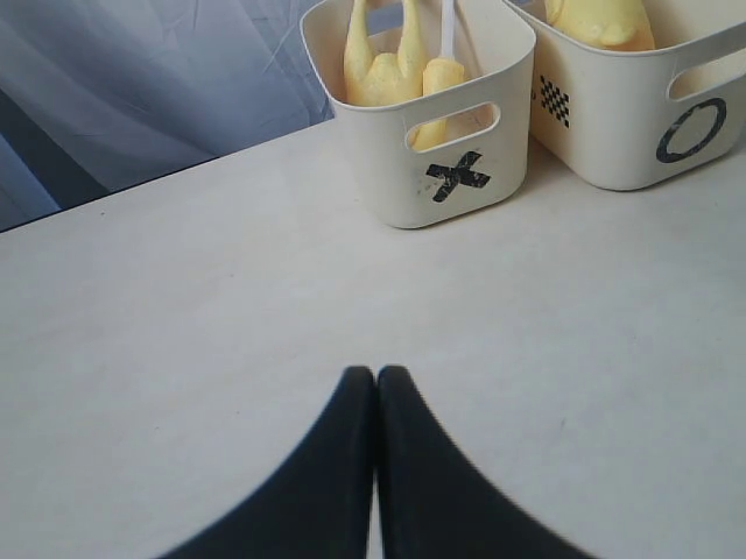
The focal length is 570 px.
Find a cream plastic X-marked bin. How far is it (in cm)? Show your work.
Pixel: (413, 189)
Edge pixels: (336, 114), (528, 114)
Size in pixels = 528 - 336 = 192 px
Physical size ≈ 16.1 cm
Depth = focal length × physical size / size in pixels = 570 × 16.1 / 192 = 47.8 cm
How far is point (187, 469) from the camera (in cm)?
42.0
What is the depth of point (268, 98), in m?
0.838
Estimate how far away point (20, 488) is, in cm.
43.8
